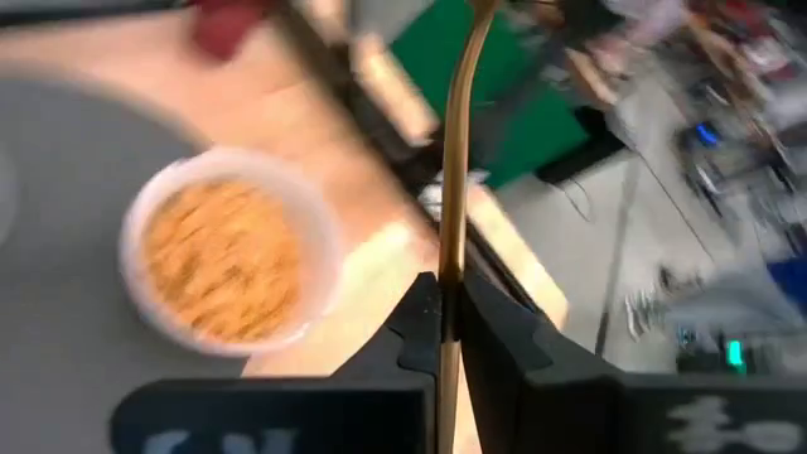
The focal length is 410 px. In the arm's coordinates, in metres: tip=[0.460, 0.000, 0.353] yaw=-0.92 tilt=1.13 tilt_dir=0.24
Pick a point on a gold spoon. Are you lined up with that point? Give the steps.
Gold spoon: at (450, 150)
Going straight down, the gripper lands at: (142, 440)
Gap right in the picture ≈ -0.009 m (measured parallel to the ground, though from here the point appears right of the landing spot)
Gap up in the picture ≈ 0.036 m
Picture right, in the arm's axes = (cos(yaw), sin(yaw)) = (cos(-0.92), sin(-0.92)) = (0.606, -0.796)
Picture up, in the arm's axes = (-sin(yaw), cos(yaw)) = (0.796, 0.606)
Move = gap right · picture right + gap up · picture up = -0.009 · (0.606, -0.796) + 0.036 · (0.796, 0.606) = (0.023, 0.029) m
New position = tip + move = (0.460, 0.000) + (0.023, 0.029) = (0.483, 0.029) m
Distance to move = √(0.023² + 0.029²) = 0.037 m
Lined up (within 0.02 m)? 0.037 ≥ 0.02, so no
